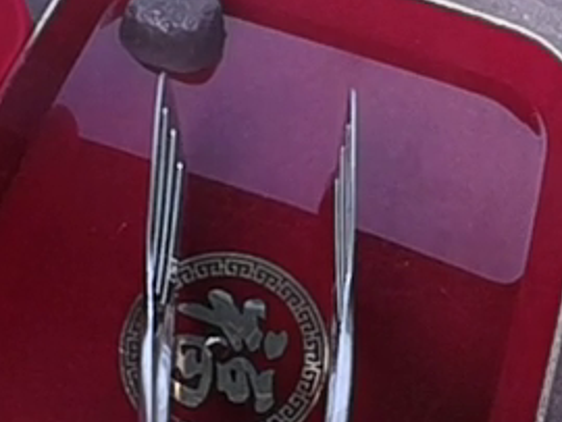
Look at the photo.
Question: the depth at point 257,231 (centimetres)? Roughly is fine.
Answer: 20 centimetres

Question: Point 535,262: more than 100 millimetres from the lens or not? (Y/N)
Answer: Y

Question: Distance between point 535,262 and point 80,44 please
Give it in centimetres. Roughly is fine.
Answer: 16 centimetres

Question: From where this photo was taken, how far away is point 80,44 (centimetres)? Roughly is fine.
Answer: 22 centimetres

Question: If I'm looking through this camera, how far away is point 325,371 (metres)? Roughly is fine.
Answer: 0.18 metres

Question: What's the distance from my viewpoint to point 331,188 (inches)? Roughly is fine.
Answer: 8 inches

